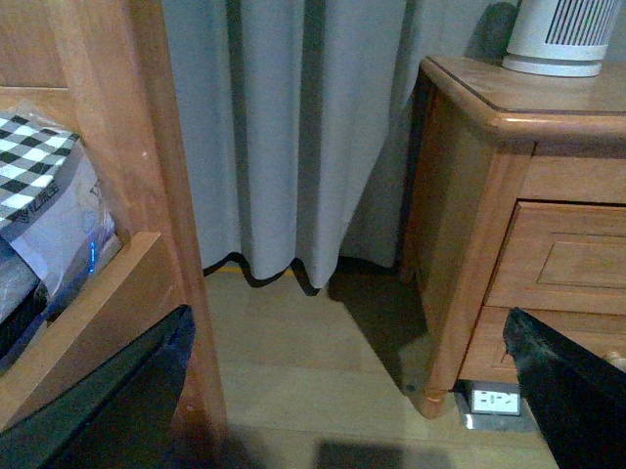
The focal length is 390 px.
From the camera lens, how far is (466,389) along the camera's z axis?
0.69 meters

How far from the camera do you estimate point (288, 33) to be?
2.051 feet

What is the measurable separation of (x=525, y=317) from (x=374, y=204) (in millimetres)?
774

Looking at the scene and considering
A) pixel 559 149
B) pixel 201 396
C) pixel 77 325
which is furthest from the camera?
pixel 201 396

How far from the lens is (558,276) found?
0.45 m

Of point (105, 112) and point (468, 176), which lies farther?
point (468, 176)

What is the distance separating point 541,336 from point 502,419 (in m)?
0.68

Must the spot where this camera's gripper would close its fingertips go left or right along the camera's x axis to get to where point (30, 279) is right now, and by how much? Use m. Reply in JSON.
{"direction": "left", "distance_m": 0.187}

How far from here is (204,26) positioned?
0.63 meters

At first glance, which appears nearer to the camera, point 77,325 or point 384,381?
point 77,325

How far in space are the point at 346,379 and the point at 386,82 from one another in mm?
548

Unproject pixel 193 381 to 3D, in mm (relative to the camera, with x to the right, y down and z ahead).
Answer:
(-141, 167, 460)

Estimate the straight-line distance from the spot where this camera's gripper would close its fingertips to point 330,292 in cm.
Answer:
81.7

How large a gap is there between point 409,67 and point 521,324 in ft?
2.25

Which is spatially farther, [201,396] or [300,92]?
[300,92]

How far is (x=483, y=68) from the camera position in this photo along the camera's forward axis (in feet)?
1.94

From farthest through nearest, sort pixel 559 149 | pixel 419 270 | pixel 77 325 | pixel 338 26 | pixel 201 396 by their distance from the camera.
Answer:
pixel 419 270 > pixel 338 26 > pixel 201 396 > pixel 559 149 > pixel 77 325

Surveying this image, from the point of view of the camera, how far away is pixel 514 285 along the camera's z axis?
1.512ft

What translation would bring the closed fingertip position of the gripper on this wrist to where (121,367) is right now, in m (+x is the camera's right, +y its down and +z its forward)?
(-0.046, 0.003, -0.026)

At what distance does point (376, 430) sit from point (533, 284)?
349mm

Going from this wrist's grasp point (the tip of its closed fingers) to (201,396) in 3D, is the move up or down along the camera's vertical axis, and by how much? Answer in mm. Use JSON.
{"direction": "down", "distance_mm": 171}

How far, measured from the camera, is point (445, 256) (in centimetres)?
54.5

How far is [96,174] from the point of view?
319 millimetres

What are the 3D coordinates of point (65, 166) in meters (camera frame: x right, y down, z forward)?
(-0.179, -0.053, 0.279)

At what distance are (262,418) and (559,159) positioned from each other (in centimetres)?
56.4

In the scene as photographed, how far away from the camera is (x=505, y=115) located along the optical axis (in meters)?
0.37

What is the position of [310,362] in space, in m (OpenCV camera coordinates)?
(-0.004, 0.233, 0.745)
